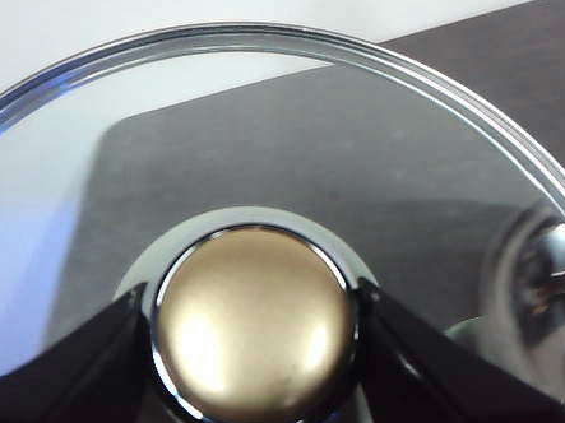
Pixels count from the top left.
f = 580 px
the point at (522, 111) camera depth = 26.9 inches
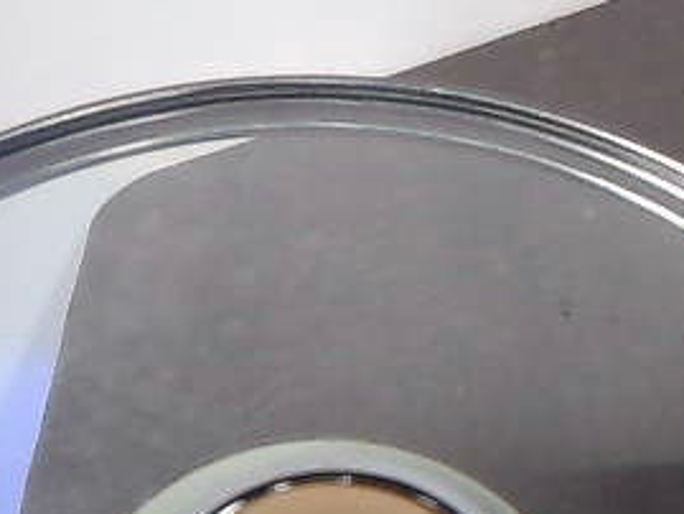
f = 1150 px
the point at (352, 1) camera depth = 33.1 inches
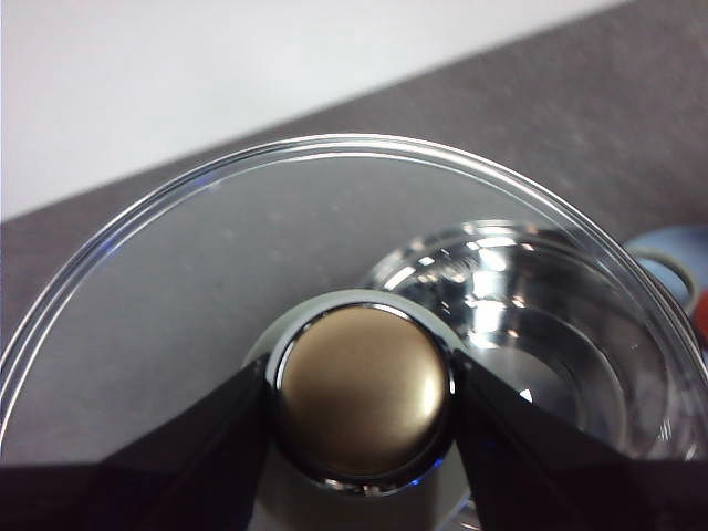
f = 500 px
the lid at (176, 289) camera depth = 24.9 inches
